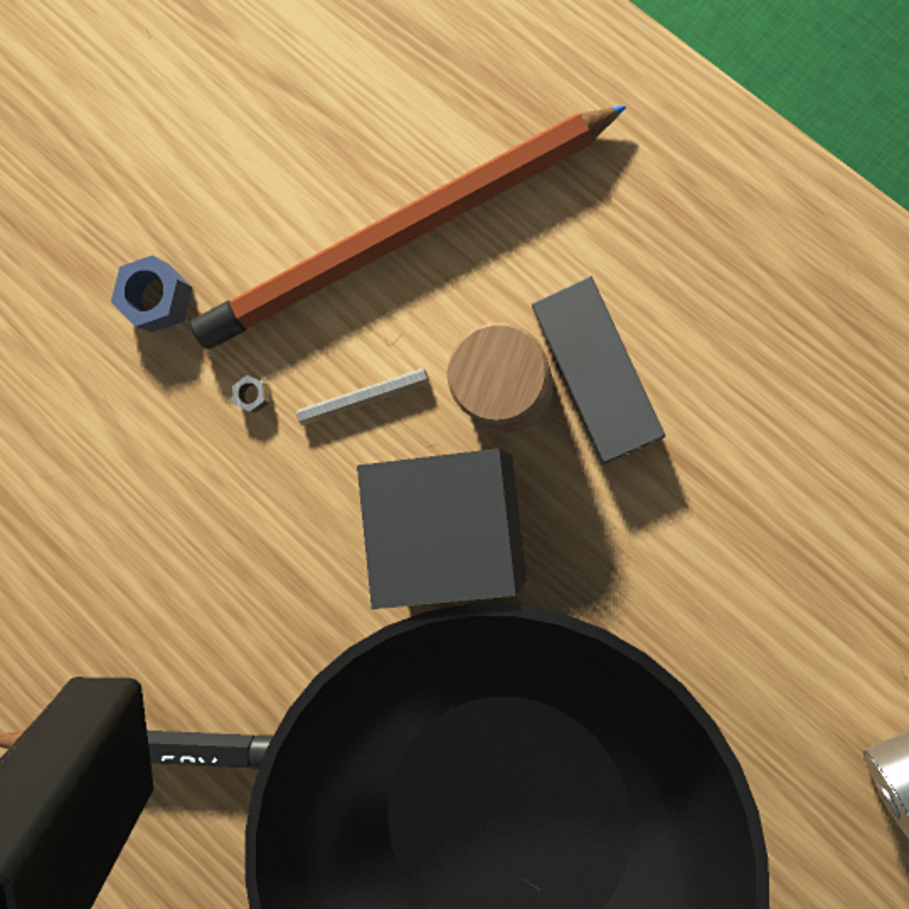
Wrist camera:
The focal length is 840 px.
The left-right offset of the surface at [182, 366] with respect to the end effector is 9.9cm left.
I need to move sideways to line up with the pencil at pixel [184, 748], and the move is 9.3cm left.
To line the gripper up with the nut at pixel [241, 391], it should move 7.9cm left and 1.5cm up.
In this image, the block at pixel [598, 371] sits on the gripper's right.
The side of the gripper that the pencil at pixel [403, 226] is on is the left.
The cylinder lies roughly 11.7cm from the fingertips.
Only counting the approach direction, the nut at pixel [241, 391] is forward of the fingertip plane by 14.9cm.
